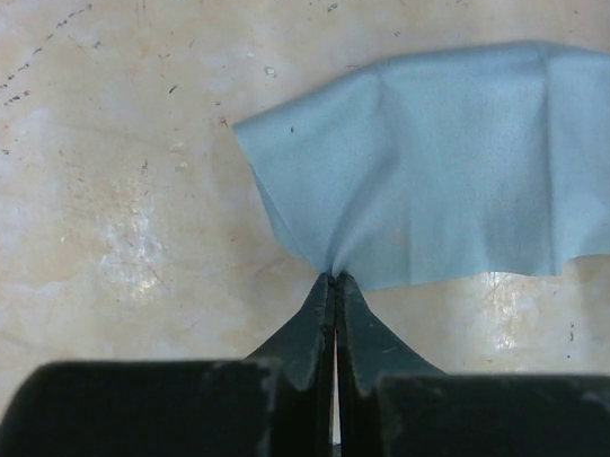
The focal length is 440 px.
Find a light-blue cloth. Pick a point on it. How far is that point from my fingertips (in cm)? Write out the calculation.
Where the fingertips would meet: pixel (336, 284), depth: about 14.9 cm
Light-blue cloth: pixel (442, 165), depth: about 13.9 cm
Forward = object depth - fingertip depth = 13.9 - 14.9 = -1.0 cm
Right of the fingertips: about 3.3 cm
Down from the fingertips: about -3.9 cm
Distance = sqrt(forward^2 + right^2 + down^2) = sqrt((-1.0)^2 + 3.3^2 + (-3.9)^2) = 5.2 cm
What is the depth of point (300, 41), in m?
0.143
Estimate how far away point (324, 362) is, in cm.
7.8
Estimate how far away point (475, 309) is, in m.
0.154
